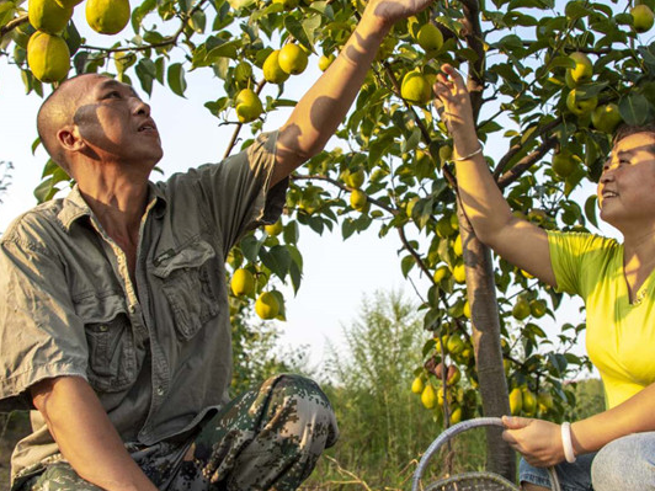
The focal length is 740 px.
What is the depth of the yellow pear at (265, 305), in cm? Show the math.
Endpoints: (267, 291), (267, 320)
Real span ≈ 9.4 cm
Span in the image = 320 - 291 = 29 px
Depth = focal length * real span / span in the image = 740 * 9.4 / 29 = 239.9 cm
